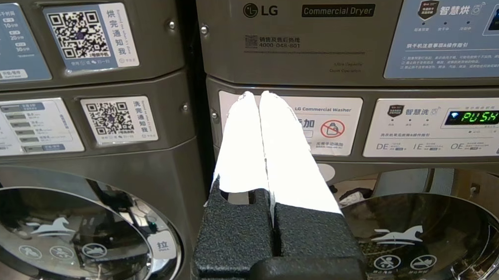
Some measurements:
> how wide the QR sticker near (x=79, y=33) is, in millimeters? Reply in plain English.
To grasp the QR sticker near (x=79, y=33), the gripper must open about 63 millimeters.
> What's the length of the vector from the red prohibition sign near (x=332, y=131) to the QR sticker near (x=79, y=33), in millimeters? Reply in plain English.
Measured in 3D, the distance from the red prohibition sign near (x=332, y=131) to the QR sticker near (x=79, y=33) is 369 millimeters.
